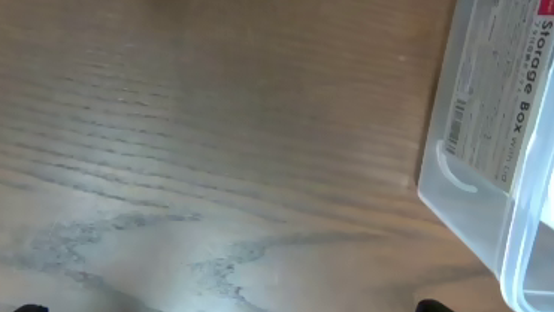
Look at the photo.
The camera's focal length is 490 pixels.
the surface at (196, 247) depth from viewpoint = 26.7 cm
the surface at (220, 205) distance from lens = 26.2 cm
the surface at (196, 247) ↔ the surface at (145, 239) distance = 2.8 cm
